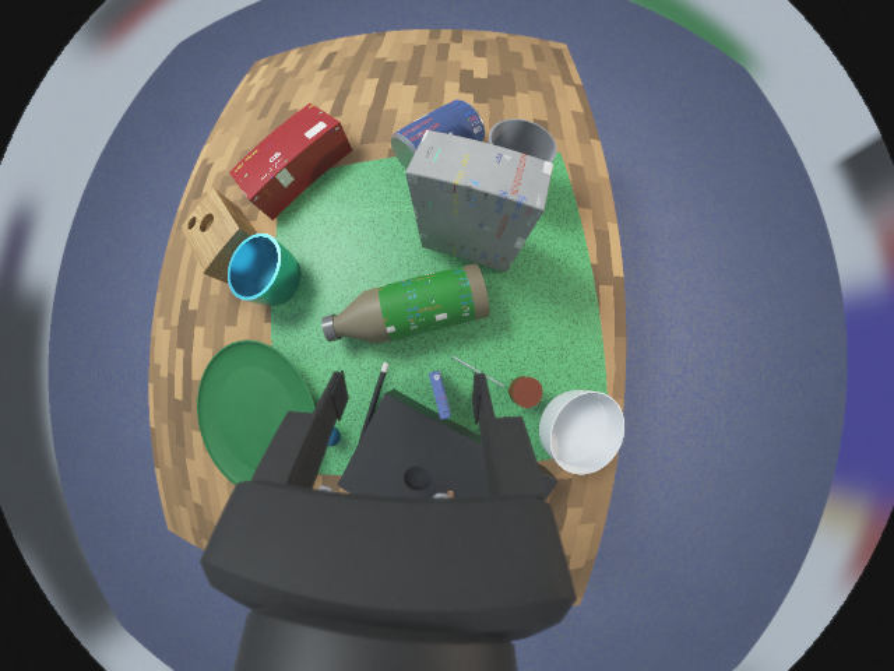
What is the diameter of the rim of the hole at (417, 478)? 1.1 in
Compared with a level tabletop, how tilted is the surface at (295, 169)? 89°
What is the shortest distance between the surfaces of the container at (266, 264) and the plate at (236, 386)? 1.9 in
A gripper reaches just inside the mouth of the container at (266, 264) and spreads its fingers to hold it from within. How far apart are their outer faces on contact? 3.0 in
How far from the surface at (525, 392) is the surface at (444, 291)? 5.6 in
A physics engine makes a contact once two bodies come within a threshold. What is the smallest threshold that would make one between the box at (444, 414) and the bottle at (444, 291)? 1.7 in
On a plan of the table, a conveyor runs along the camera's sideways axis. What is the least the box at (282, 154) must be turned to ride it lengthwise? 44°
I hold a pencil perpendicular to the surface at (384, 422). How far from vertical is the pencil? 0°
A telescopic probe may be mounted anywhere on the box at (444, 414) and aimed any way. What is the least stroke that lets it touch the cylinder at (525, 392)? 2.8 in
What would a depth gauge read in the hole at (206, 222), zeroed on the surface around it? 0.6 in
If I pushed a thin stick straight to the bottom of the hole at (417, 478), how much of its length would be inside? 0.4 in
